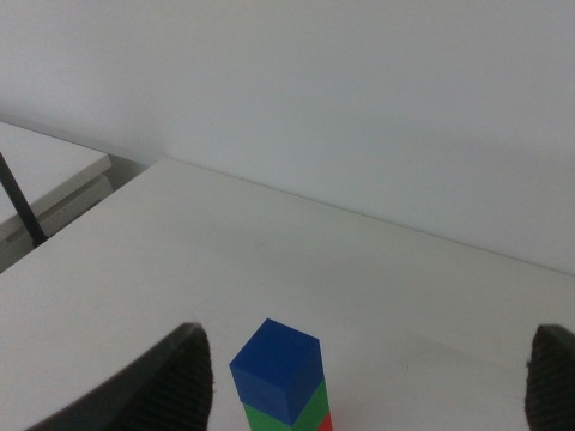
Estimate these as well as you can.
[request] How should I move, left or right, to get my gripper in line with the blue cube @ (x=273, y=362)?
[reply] left
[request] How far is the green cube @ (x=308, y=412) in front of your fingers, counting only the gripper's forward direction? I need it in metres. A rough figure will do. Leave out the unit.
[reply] 0.24
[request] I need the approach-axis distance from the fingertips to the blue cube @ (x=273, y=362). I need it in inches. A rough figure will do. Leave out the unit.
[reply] 9
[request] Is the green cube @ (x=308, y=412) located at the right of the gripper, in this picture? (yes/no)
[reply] no
